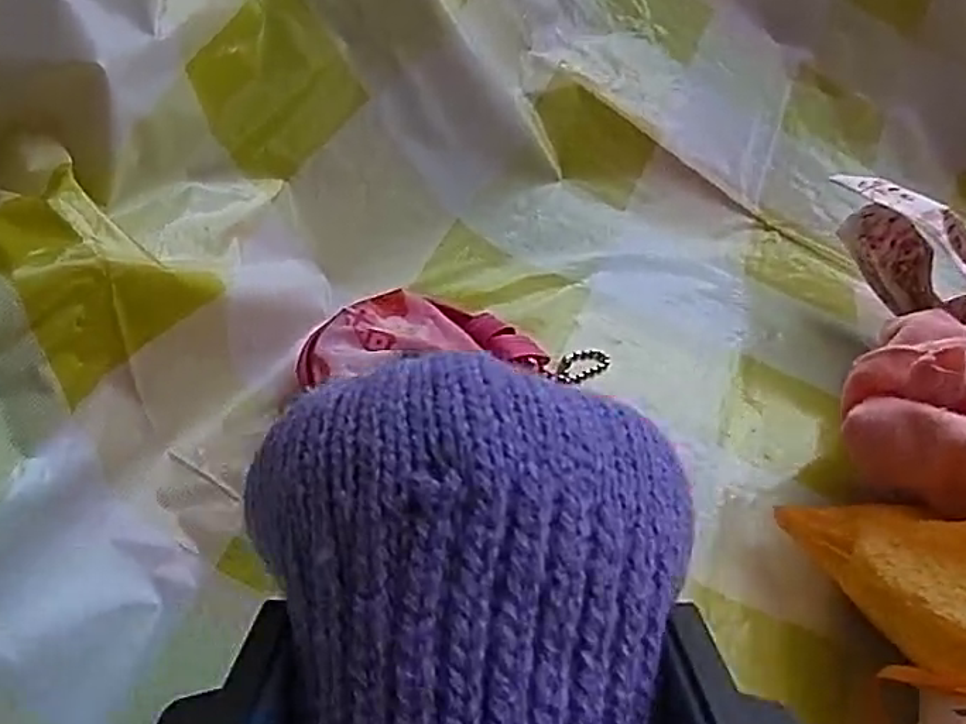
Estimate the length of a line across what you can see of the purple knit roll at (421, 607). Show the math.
True size ≈ 4.9 cm
Edge pixels: (283, 582), (660, 652)
Size in the image = √((660 − 283)² + (652 − 582)²) = 383 px
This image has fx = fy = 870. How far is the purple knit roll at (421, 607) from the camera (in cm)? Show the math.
Distance from the camera = focal length × true size ÷ size in the image = 870 × 4.9 ÷ 383 = 11.1 cm
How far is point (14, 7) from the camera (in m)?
0.179
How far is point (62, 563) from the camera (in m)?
0.178
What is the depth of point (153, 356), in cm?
20.5
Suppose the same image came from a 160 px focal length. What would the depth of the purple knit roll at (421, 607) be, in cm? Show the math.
Distance from the camera = focal length × true size ÷ size in the image = 160 × 4.9 ÷ 383 = 2.0 cm
